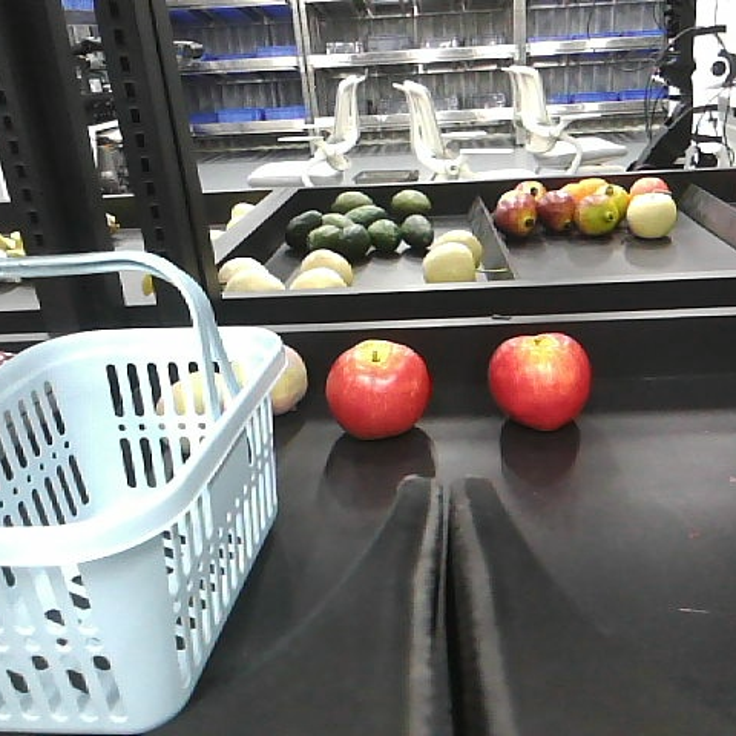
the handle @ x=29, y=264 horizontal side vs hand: Left.
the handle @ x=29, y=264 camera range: 42.0 centimetres.
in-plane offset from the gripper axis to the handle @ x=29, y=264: Left by 22.3 centimetres / down by 3.8 centimetres.
